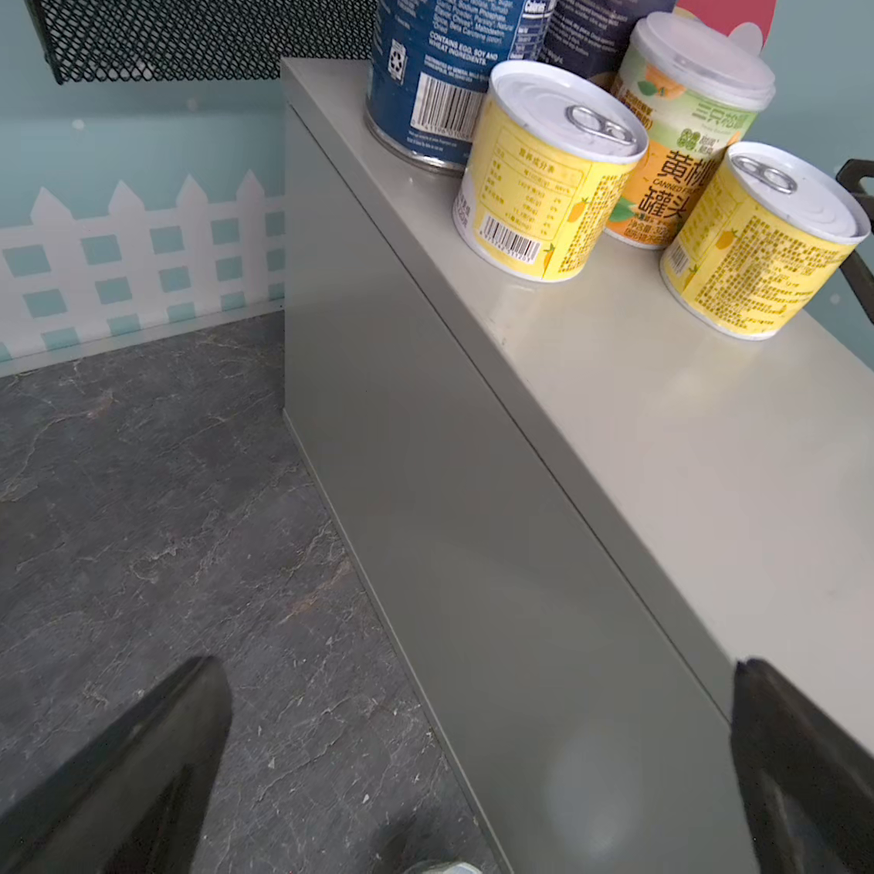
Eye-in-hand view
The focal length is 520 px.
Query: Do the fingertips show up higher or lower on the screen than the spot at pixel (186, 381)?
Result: Lower.
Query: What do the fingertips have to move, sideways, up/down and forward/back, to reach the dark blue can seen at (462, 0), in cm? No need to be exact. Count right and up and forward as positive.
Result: [+0, +13, +21]
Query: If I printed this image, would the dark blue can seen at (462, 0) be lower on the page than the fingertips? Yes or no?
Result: No.
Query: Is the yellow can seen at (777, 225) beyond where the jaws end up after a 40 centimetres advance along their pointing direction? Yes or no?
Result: No.
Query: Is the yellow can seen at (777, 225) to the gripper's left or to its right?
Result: right
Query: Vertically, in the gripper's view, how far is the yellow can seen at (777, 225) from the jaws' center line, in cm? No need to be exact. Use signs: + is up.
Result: +5
